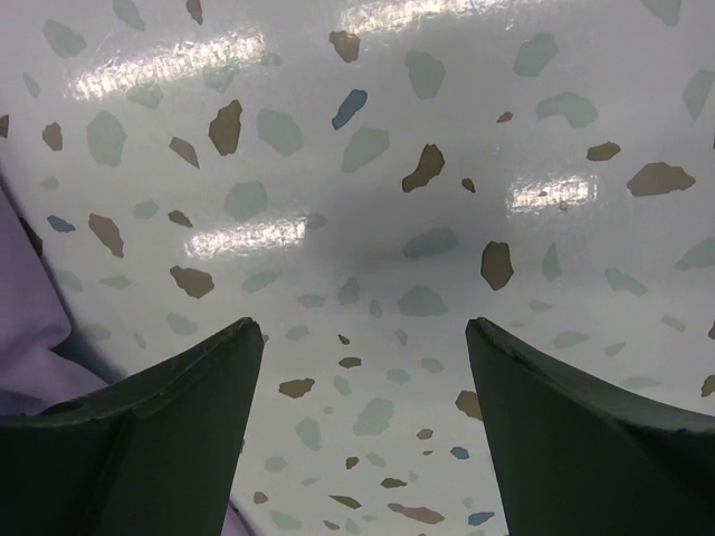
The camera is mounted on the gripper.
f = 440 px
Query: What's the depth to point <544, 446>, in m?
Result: Maybe 0.087 m.
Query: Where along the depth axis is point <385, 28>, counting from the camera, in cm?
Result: Close to 14.0 cm.
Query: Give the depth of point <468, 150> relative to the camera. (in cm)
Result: Looks like 15.4 cm.
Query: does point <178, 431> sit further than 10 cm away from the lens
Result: no
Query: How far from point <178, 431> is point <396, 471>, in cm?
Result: The distance is about 16.6 cm.
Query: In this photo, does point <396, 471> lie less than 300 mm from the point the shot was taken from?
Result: yes
